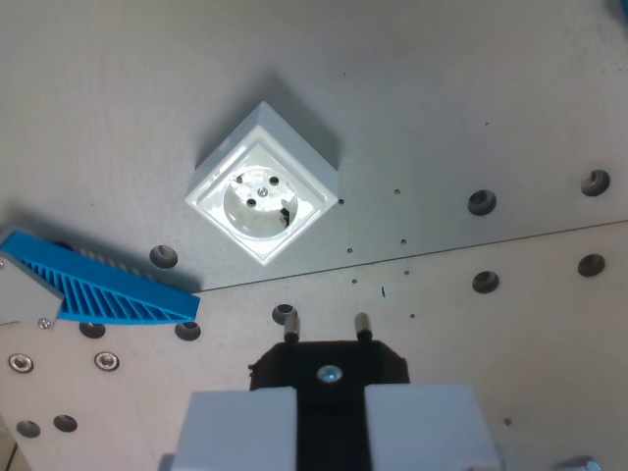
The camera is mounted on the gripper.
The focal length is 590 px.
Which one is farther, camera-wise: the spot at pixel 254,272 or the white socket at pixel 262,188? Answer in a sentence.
Of the spot at pixel 254,272 and the white socket at pixel 262,188, the one sitting further away is the spot at pixel 254,272.

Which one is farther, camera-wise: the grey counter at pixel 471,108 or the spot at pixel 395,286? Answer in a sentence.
Of the grey counter at pixel 471,108 and the spot at pixel 395,286, the one sitting further away is the spot at pixel 395,286.

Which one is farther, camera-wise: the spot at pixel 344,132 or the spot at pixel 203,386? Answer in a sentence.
Of the spot at pixel 344,132 and the spot at pixel 203,386, the one sitting further away is the spot at pixel 203,386.

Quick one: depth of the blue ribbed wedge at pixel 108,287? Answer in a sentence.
The estimated depth of the blue ribbed wedge at pixel 108,287 from the camera is 37.2cm.

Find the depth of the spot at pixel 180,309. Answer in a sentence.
Seen from the camera, the spot at pixel 180,309 lies at a depth of 38.4cm.

